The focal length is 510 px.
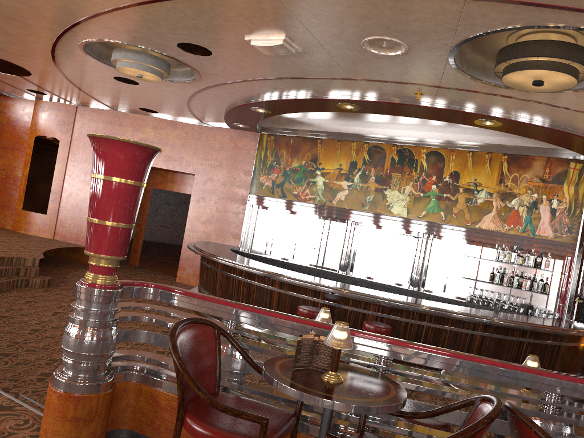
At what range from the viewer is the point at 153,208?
69.7 ft

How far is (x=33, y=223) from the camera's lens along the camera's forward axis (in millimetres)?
11824

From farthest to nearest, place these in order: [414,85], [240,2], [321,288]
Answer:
1. [321,288]
2. [414,85]
3. [240,2]

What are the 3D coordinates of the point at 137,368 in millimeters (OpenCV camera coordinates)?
(-890, 820, 2908)

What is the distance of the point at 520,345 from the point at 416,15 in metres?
4.51

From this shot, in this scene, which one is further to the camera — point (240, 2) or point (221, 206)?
point (221, 206)

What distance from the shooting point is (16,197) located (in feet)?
39.8

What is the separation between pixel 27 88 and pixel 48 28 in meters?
5.31

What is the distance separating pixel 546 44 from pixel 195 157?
8318 millimetres

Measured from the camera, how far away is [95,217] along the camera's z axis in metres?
2.59

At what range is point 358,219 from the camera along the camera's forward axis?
9689mm

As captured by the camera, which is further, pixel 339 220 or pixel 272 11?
pixel 339 220

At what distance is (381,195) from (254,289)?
3449 millimetres

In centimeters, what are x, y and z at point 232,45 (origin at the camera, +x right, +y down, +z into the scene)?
(-67, -203, 568)

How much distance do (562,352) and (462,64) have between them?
4256 millimetres

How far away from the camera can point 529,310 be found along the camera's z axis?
8012 mm

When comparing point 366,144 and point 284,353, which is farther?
point 366,144

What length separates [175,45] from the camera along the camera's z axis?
6.06 meters

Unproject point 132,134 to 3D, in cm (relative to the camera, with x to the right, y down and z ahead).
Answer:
(-362, -206, 1143)

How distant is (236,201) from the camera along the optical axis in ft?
35.9

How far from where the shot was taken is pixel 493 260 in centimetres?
842

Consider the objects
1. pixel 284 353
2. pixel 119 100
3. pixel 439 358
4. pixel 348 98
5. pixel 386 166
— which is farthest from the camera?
pixel 119 100

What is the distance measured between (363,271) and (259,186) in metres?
2.90
